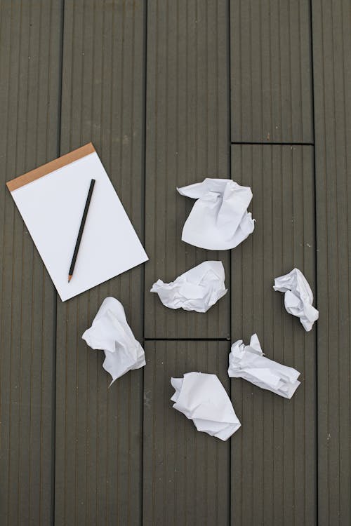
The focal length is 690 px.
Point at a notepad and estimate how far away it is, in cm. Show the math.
Position in the image: (63, 219)
Opposite edges: (46, 164), (107, 279)
Size in pixels = sqrt((107 - 46)**2 + (279 - 164)**2) = 130 px
Actual size ~ 21.1 cm
Distance from the camera = focal length * actual size / size in pixels = 690 * 21.1 / 130 = 112.0 cm
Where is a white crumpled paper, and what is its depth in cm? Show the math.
Position in the image: (114, 339)
Opposite edges: (102, 301), (126, 372)
Size in pixels = sqrt((126 - 102)**2 + (372 - 301)**2) = 75 px
Actual size ~ 11.5 cm
Distance from the camera = focal length * actual size / size in pixels = 690 * 11.5 / 75 = 105.8 cm
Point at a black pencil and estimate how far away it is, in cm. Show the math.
Position in the image: (81, 230)
Opposite edges: (68, 282), (93, 179)
Size in pixels = sqrt((93 - 68)**2 + (282 - 179)**2) = 106 px
Actual size ~ 17.1 cm
Distance from the camera = focal length * actual size / size in pixels = 690 * 17.1 / 106 = 111.3 cm
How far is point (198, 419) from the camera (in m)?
1.088
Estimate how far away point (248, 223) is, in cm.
110.6
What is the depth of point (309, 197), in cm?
113.3
